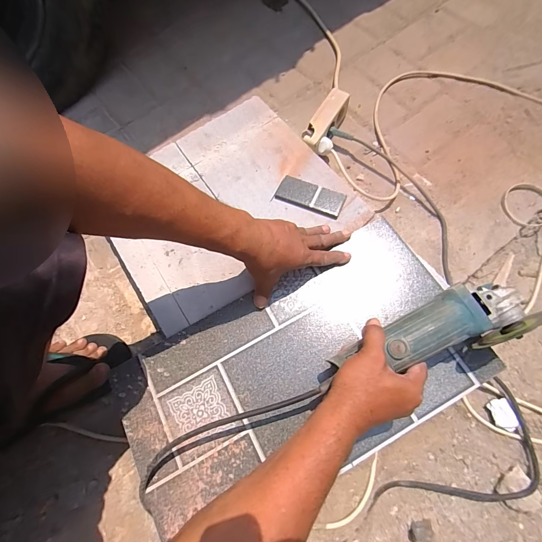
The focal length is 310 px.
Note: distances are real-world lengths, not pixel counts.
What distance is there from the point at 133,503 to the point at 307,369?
0.34m

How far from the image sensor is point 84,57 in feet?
2.40

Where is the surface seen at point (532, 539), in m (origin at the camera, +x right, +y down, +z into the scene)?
(0.370, 0.380, 0.442)

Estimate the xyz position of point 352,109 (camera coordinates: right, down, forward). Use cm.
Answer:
(19.1, -38.0, 73.4)

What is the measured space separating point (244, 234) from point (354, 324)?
0.22 m

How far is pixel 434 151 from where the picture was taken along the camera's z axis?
684mm

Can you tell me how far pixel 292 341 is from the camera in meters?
0.46

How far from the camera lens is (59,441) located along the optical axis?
0.52m

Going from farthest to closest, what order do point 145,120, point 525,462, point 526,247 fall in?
point 145,120 > point 526,247 > point 525,462

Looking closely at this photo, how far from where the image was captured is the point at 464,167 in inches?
25.97

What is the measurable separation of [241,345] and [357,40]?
85.2 centimetres

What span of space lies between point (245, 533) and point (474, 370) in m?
0.36

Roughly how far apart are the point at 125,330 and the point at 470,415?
611mm

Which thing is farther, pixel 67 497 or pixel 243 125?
pixel 243 125

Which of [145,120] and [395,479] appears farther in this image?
[145,120]

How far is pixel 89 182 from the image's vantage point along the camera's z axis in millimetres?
250

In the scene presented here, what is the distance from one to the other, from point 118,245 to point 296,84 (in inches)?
22.55

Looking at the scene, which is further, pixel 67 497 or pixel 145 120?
pixel 145 120

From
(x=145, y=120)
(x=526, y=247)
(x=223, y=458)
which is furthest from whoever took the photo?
(x=145, y=120)

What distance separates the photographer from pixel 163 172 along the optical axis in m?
0.30

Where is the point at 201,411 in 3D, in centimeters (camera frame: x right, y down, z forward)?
(-9.7, 19.7, 43.7)

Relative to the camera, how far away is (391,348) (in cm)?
37.1

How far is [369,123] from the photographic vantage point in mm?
718
